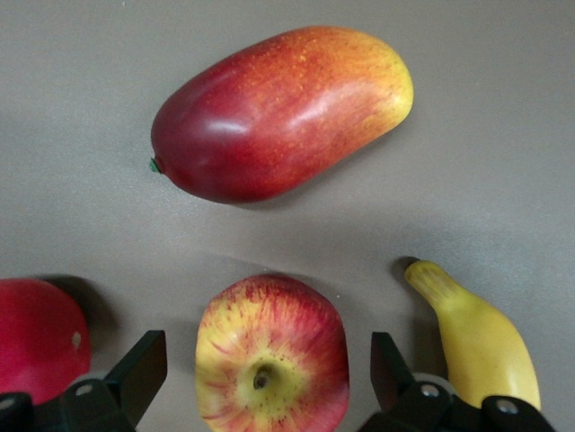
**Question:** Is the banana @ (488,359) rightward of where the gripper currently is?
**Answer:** yes

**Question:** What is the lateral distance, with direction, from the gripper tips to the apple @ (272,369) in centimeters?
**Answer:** right 0.4 cm

